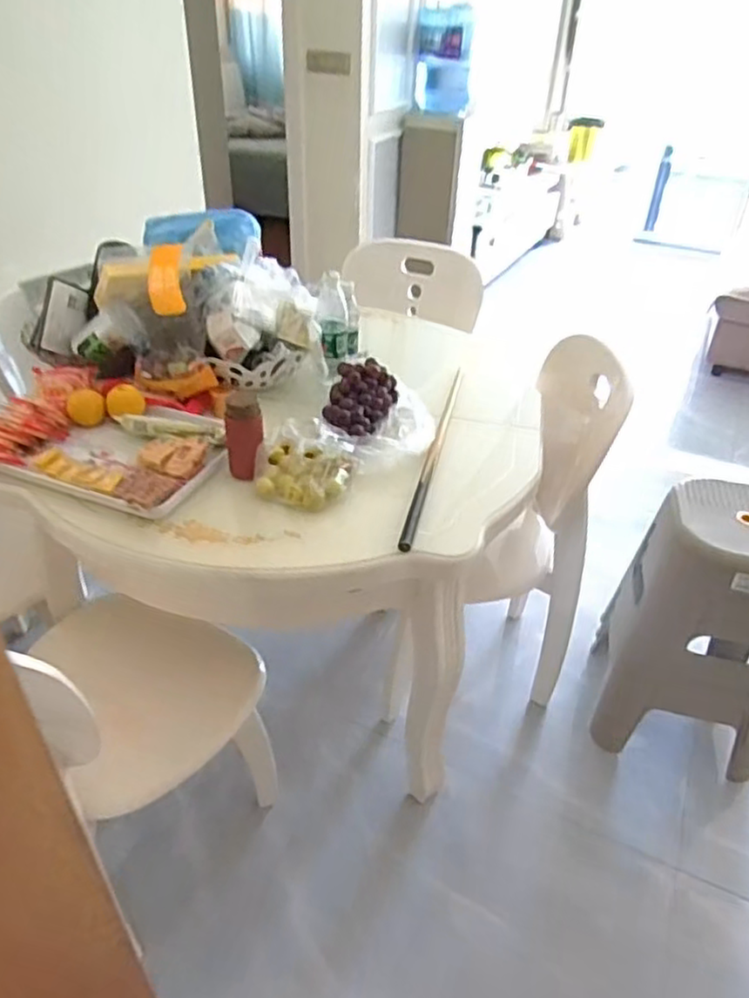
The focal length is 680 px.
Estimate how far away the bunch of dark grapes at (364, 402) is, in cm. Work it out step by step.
Opposite edges: (375, 360), (348, 435)
Actual span ~ 14.5 cm
Span in pixels = sqrt((375 - 348)**2 + (435 - 360)**2) = 80 px
Depth = focal length * actual span / span in pixels = 680 * 14.5 / 80 = 123.2 cm
